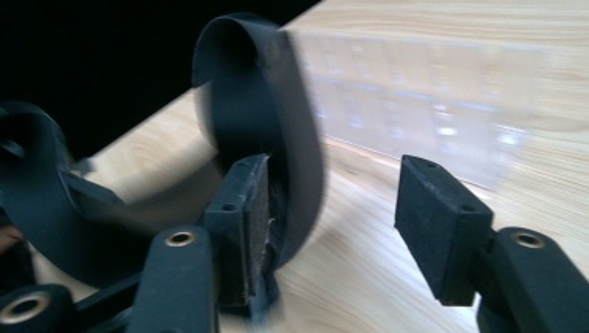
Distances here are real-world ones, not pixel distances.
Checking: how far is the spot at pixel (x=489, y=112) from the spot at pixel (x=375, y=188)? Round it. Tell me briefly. Estimated: 10cm.
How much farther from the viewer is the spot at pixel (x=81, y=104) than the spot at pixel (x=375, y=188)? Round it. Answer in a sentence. The spot at pixel (x=81, y=104) is 44cm farther back.
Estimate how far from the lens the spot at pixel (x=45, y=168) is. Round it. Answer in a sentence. Its depth is about 15cm.
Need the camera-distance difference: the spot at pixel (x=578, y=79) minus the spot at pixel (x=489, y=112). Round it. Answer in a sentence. It's 9cm deeper.
